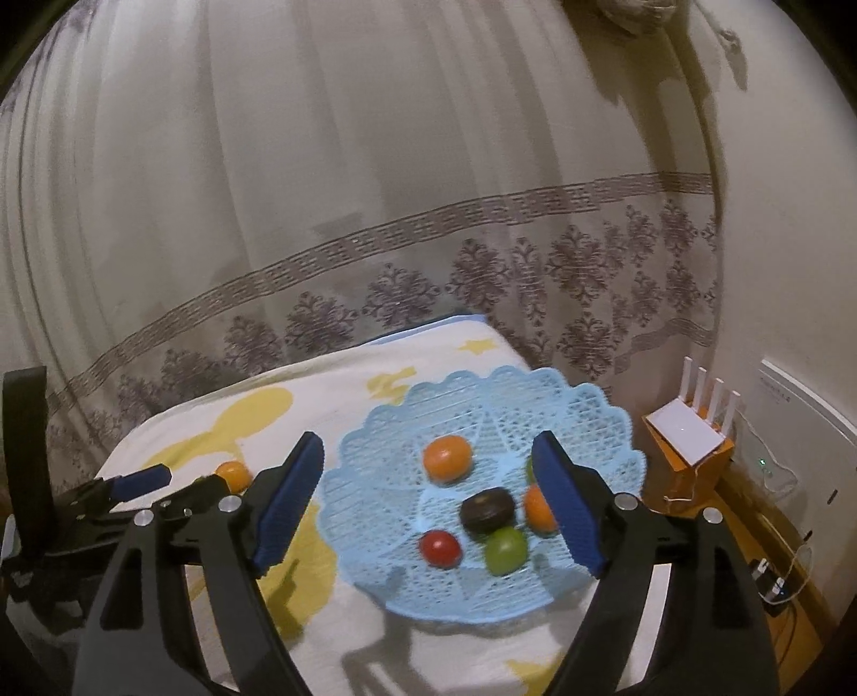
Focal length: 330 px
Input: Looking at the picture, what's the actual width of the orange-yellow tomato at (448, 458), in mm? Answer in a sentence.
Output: The orange-yellow tomato at (448, 458) measures 40 mm across.
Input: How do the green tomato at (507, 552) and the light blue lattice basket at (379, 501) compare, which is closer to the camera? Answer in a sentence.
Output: The green tomato at (507, 552) and the light blue lattice basket at (379, 501) differ in depth, and the closer of them is the green tomato.
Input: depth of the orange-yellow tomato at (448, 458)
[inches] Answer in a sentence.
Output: Measured from the camera, the orange-yellow tomato at (448, 458) is 9.7 in away.
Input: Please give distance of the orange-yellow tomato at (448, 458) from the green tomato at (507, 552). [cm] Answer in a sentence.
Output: Taking depth into account, the orange-yellow tomato at (448, 458) and the green tomato at (507, 552) are 9.4 cm apart.
